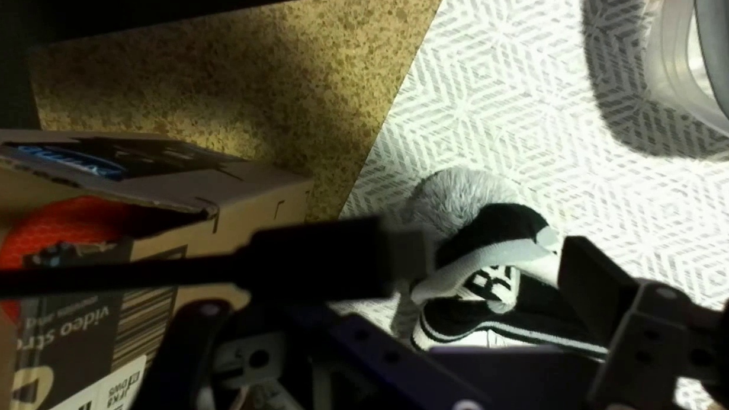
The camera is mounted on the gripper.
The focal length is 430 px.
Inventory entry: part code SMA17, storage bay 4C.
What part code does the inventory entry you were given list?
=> SMA17
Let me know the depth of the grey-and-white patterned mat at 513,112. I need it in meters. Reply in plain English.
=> 0.360 metres or so.
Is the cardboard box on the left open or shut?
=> Open
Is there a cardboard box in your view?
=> Yes, on the left
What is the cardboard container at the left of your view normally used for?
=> Packing and shipping goods
